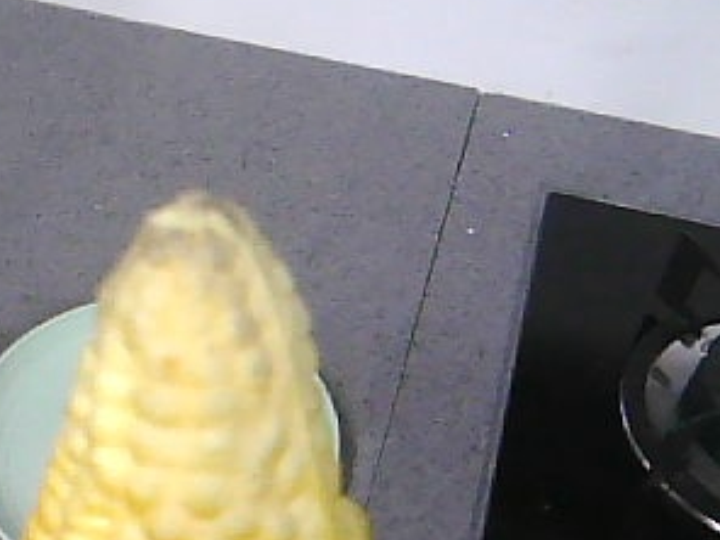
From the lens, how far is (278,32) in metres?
0.928

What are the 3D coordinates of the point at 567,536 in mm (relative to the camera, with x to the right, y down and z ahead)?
(107, 139, 642)

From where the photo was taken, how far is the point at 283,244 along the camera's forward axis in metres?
0.768

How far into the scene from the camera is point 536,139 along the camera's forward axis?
88.8cm

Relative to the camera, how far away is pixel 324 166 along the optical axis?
841 millimetres

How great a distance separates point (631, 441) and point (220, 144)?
34.5 cm

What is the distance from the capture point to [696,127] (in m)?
0.915

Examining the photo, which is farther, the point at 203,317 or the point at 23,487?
the point at 23,487

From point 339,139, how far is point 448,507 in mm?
312

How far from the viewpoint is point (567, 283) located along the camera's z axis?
0.780 meters

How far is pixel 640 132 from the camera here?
0.909 metres

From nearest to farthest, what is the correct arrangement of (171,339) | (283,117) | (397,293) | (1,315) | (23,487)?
(171,339)
(23,487)
(1,315)
(397,293)
(283,117)

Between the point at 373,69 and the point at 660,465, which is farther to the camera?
the point at 373,69

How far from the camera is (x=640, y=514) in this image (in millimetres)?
658

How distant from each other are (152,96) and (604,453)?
0.413 metres

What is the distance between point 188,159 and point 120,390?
2.444ft

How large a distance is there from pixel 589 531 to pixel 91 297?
1.024 ft

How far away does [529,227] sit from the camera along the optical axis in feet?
2.685

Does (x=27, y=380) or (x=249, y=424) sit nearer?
(x=249, y=424)

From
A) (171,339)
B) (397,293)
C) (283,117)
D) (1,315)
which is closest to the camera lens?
(171,339)

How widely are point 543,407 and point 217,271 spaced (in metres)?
0.623

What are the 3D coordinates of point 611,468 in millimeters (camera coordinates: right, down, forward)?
(135, 109, 678)

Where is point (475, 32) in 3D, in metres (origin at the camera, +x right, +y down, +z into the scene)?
(0.080, -0.169, 0.896)
